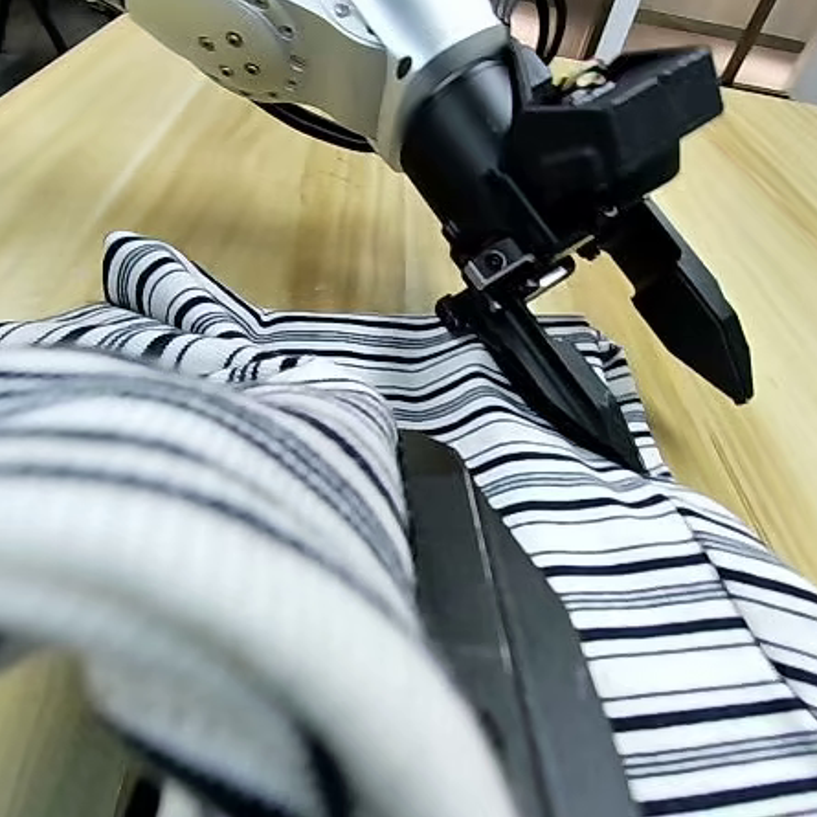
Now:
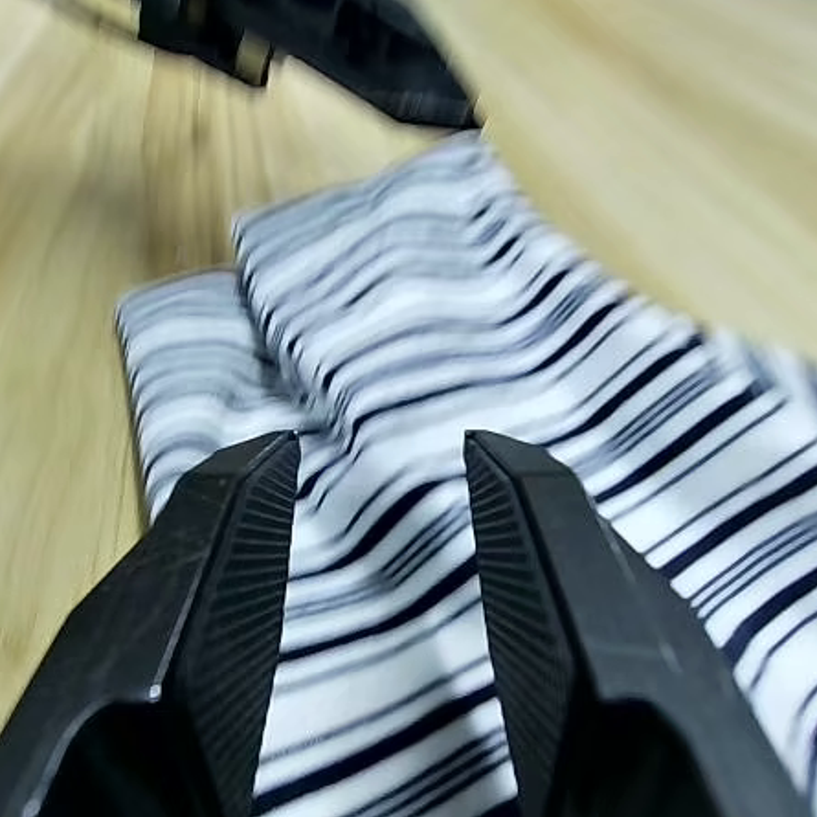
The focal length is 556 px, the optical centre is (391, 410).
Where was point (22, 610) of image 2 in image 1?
hidden
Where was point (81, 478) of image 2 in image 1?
hidden
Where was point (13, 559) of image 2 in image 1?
hidden
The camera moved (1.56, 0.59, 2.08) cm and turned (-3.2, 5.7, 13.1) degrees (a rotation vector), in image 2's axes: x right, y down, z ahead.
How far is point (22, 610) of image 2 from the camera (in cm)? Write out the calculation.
In image 1: hidden, so can't triangulate
Estimated depth ≈ 13.3 cm
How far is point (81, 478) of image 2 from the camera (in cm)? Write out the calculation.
In image 1: hidden, so can't triangulate
Estimated depth ≈ 15.7 cm
